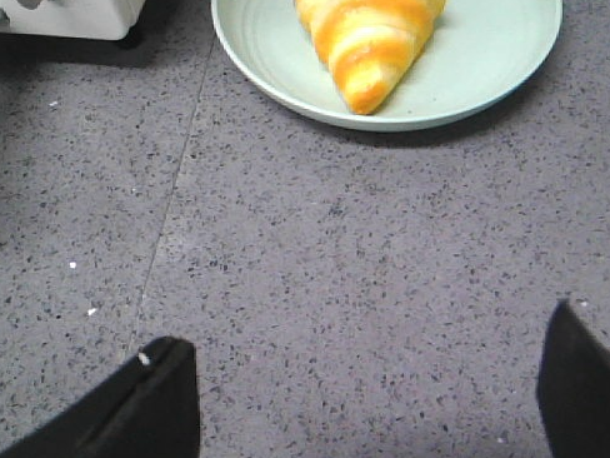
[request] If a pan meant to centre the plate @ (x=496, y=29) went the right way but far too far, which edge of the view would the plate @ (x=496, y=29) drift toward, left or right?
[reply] left
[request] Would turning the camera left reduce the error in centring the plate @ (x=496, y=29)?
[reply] no
